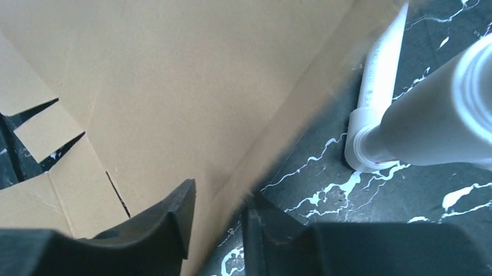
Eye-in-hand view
Which way should the camera pan to bring the white pipe at (369, 159) to the centre of the view, right or left? Format: JSON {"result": "right"}
Suppose two copies of the white pipe at (369, 159) slid sideways at the same speed in opposite directions. Which way, left or right, is the one that exits the photo first going? Format: JSON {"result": "right"}
